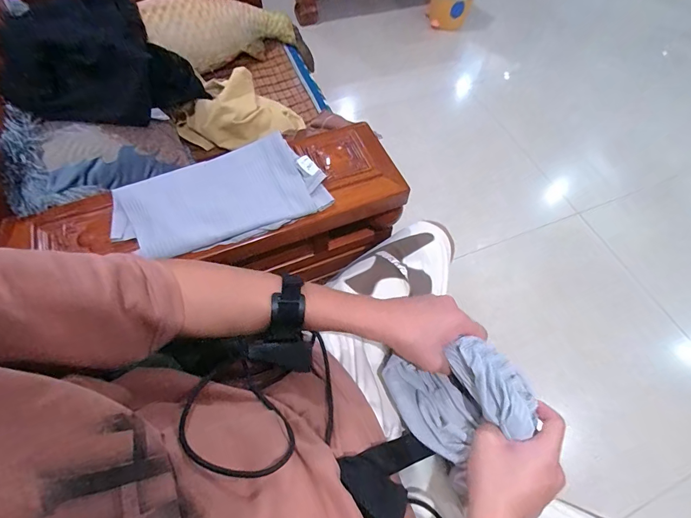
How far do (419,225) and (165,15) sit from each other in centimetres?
78.6

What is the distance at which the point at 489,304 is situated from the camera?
1181mm

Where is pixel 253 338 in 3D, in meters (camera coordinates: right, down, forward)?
(-0.100, 0.086, 0.407)

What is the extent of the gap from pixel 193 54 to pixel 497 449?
39.83 inches

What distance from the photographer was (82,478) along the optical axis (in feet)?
0.739

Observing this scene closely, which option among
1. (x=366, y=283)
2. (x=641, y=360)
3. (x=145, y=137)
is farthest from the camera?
(x=641, y=360)

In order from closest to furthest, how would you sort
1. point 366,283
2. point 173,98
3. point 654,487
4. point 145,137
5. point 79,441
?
1. point 79,441
2. point 366,283
3. point 145,137
4. point 173,98
5. point 654,487

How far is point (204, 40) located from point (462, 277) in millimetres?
980

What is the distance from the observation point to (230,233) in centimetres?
50.5

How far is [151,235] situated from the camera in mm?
506

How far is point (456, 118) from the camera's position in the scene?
1643mm

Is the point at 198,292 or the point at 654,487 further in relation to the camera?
the point at 654,487

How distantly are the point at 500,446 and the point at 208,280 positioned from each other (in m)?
0.335

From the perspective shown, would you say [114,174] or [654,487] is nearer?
[114,174]

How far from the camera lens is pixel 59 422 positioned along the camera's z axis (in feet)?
0.737

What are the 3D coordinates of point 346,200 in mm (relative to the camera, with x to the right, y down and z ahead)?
(2, -86, 554)

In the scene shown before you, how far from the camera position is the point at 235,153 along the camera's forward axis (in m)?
0.575

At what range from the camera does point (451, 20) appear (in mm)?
1866

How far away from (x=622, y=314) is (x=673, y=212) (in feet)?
4.570

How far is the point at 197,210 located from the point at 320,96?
58.5 cm

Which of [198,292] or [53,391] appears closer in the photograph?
[53,391]

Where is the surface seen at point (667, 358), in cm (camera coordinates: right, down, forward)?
(96.5, 29.9, 112.5)

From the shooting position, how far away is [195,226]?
51.2 cm
